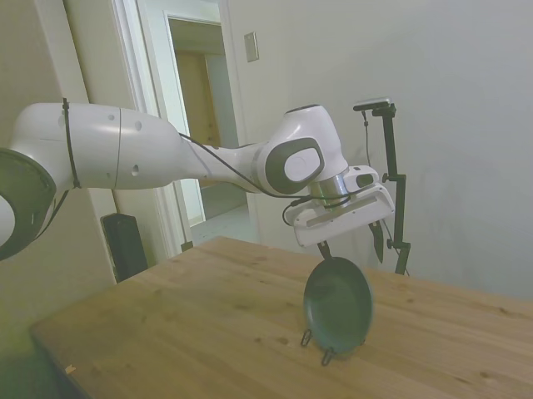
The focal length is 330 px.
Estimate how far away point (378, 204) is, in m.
0.618
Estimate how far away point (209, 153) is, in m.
0.577
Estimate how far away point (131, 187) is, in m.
0.437
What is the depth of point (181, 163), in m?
0.476
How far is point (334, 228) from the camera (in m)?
0.633
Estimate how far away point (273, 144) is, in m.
0.530
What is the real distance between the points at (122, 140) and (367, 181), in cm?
40.7
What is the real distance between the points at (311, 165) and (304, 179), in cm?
2.8
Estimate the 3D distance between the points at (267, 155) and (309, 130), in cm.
8.9
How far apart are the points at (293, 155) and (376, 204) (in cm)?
21.0
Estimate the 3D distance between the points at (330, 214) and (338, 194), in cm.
5.8
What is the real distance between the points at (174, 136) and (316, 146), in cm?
22.7
